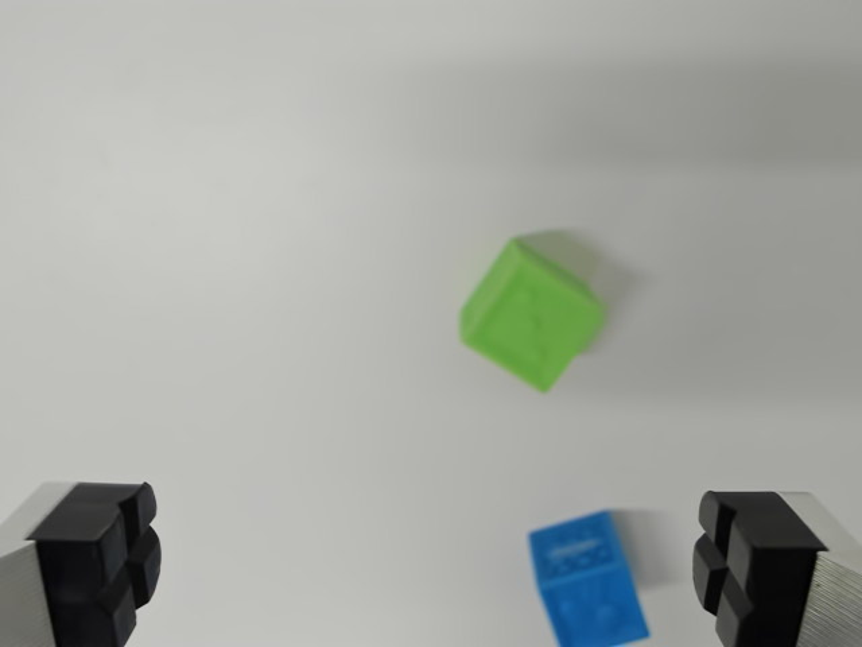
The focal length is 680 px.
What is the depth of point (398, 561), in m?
0.449
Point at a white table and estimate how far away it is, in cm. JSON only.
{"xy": [243, 270], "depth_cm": 39.5}
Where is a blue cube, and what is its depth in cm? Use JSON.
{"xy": [586, 591], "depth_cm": 39.4}
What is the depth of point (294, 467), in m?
0.431
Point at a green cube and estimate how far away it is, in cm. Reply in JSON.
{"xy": [531, 313], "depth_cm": 34.6}
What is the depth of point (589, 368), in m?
0.406
